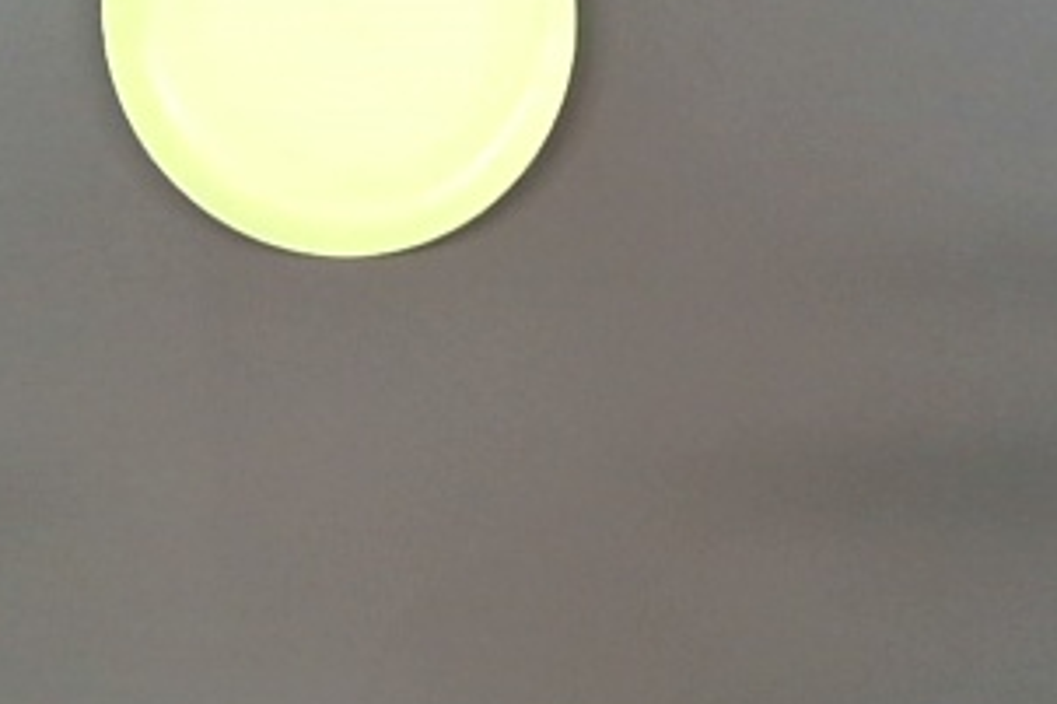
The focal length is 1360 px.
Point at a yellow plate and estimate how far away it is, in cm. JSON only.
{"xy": [341, 5], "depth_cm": 54.0}
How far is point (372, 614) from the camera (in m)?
0.618
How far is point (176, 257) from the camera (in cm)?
57.3
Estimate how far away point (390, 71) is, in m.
0.547
